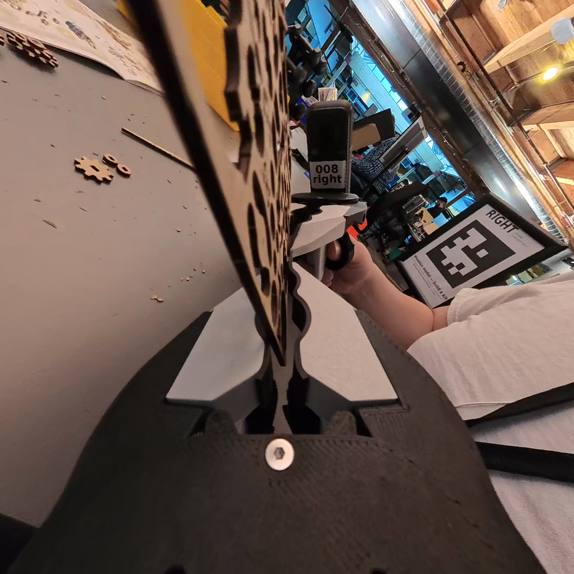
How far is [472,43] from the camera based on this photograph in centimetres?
419.6

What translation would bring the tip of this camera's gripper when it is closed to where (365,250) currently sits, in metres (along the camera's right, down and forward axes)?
(0.097, -0.031, 0.145)

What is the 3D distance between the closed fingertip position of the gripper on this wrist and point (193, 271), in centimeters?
8.0

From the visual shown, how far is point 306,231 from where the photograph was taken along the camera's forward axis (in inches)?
6.37

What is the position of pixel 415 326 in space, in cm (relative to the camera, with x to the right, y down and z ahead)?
(18.9, 5.8, 35.6)

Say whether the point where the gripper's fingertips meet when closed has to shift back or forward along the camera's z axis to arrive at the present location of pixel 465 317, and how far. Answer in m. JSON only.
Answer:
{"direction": "forward", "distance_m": 0.170}

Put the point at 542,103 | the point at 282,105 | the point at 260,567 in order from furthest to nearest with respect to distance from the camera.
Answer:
the point at 542,103
the point at 282,105
the point at 260,567

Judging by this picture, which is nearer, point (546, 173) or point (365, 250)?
point (365, 250)

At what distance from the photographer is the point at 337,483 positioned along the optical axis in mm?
46

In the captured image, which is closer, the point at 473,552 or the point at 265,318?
the point at 473,552

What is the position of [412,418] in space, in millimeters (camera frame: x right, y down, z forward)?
(31, 33, 60)

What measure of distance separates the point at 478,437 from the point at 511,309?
6.09 inches

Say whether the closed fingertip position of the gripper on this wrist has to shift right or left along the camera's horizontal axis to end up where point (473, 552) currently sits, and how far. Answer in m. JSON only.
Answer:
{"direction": "right", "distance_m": 0.030}

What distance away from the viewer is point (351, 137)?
0.24 metres

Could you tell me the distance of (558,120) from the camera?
367.2cm

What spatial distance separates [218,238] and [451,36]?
6530 mm

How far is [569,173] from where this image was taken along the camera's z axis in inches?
169.48

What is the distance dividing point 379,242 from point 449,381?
4.99m

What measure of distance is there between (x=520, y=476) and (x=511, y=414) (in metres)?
0.04

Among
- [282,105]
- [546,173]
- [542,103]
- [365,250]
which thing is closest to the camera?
[282,105]

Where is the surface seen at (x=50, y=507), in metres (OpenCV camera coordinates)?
(-0.080, 0.075, 0.081)

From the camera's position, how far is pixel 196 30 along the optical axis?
0.40 metres

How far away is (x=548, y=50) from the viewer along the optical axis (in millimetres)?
3443

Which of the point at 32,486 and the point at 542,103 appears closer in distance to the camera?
the point at 32,486

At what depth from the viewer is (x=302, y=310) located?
100 mm

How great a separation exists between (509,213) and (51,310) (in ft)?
2.85

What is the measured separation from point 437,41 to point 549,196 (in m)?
3.61
